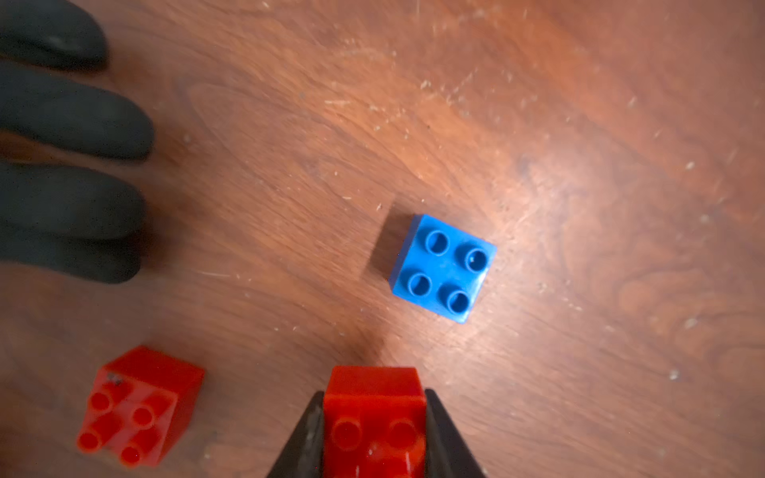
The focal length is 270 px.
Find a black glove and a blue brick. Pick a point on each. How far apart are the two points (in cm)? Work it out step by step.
Black glove: pixel (70, 124), depth ≈ 9.0 cm
Blue brick: pixel (445, 269), depth ≈ 10.6 cm
Offset in the image plane ≈ 13.8 cm
Depth offset = 10.6 - 9.0 = 1.6 cm
Total distance = sqrt(offset in the image plane^2 + depth offset^2) = sqrt(13.8^2 + 1.6^2) = 13.9 cm
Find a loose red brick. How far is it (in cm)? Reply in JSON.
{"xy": [136, 407], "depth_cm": 10.4}
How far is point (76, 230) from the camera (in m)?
0.086
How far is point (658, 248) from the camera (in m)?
0.127
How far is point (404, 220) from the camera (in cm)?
12.1
